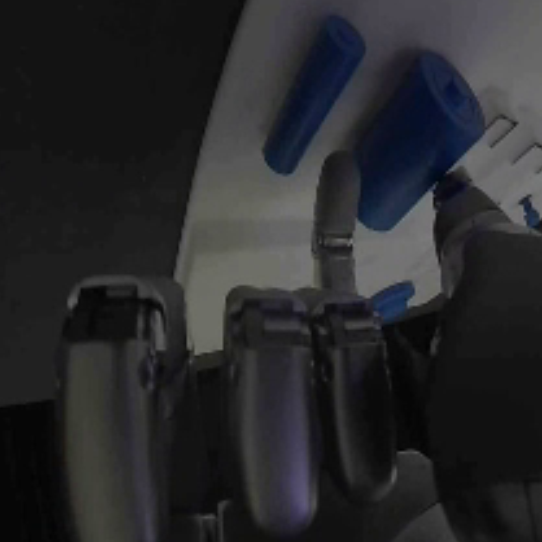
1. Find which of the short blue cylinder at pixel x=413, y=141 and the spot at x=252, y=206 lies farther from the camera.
spot at x=252, y=206
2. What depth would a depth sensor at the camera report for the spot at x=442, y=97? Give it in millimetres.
93
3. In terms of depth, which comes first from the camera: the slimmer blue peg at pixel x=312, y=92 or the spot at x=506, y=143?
slimmer blue peg at pixel x=312, y=92
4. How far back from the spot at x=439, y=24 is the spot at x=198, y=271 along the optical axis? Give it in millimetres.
104
